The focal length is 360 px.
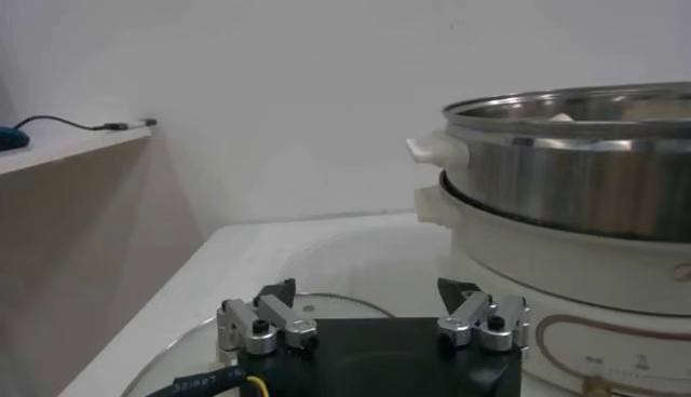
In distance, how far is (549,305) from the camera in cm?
26.3

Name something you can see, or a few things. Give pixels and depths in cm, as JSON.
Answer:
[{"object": "steamer", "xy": [572, 174], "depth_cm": 22.7}]

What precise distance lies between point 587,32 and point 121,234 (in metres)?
0.950

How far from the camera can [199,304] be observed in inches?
18.29

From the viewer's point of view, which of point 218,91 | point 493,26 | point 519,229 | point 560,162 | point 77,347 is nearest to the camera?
point 560,162

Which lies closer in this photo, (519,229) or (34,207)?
(519,229)

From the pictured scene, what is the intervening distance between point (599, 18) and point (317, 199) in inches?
22.18

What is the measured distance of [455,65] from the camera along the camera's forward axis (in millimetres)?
606

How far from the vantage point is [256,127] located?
2.163ft

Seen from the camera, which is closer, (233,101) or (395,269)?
(395,269)

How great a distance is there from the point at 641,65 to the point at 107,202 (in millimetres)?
1015

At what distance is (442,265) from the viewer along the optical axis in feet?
1.615

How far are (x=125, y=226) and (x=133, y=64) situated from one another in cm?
32.4

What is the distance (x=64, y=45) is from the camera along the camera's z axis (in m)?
0.624

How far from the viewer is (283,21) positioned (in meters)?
0.596

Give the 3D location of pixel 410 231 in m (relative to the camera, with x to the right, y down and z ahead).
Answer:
(0.112, 0.046, 0.613)

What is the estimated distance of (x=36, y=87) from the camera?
0.652 meters

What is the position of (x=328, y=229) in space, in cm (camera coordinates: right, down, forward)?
(-3.1, 4.6, 65.8)
